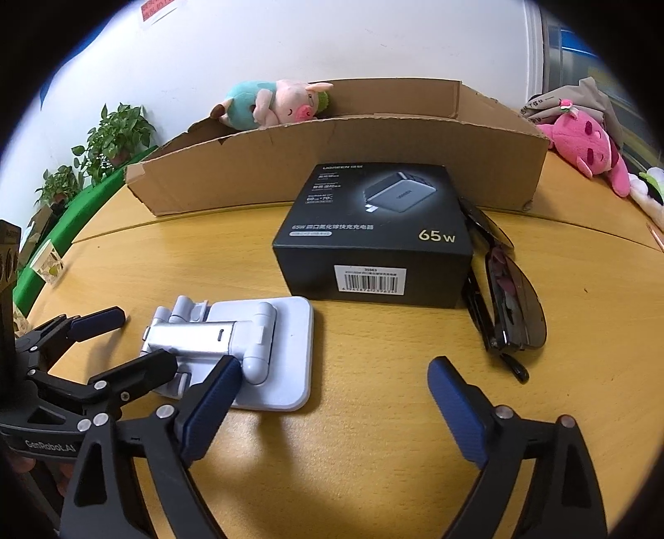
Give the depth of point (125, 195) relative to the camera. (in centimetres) 41 centimetres
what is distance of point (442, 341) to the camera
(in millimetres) 125 millimetres
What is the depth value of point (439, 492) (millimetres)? 77 millimetres
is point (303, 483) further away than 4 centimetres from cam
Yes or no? yes
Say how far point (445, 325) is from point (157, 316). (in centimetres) 17 centimetres
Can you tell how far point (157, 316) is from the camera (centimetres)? 13 centimetres
